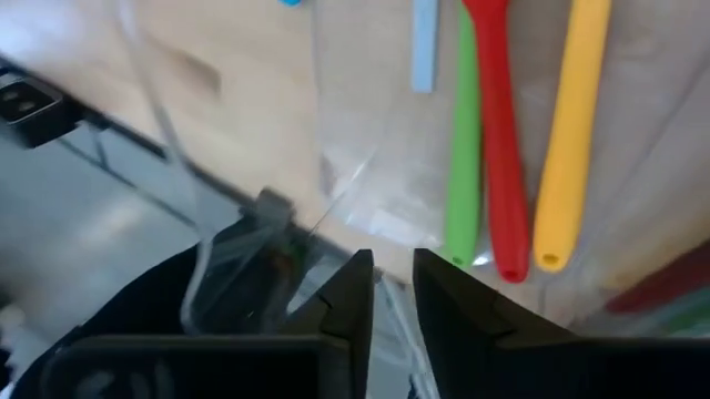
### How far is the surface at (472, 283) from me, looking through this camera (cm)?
8.0

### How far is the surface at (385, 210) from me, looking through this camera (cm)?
21.9

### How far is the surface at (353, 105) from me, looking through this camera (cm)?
18.3

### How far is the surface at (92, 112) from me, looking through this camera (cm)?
29.9

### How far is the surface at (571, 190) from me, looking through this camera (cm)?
15.2

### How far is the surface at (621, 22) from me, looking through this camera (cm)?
11.6

